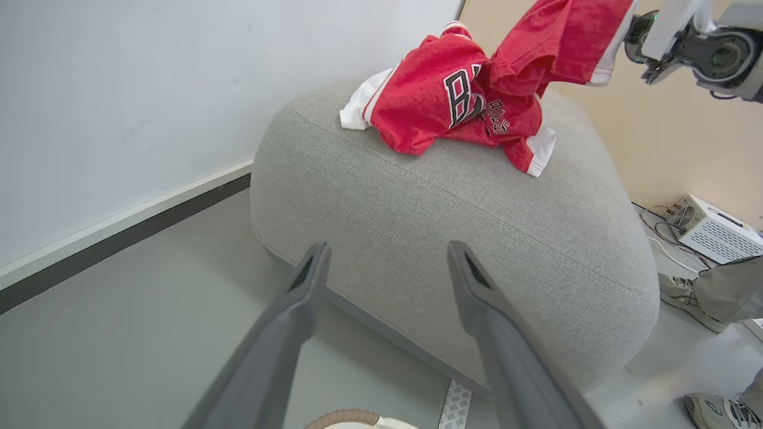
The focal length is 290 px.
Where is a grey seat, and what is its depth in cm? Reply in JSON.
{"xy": [350, 194], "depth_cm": 34.9}
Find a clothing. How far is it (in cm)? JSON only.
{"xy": [456, 94], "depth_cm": 30.4}
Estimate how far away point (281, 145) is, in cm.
37.5
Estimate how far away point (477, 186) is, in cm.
33.2
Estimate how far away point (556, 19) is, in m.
0.257
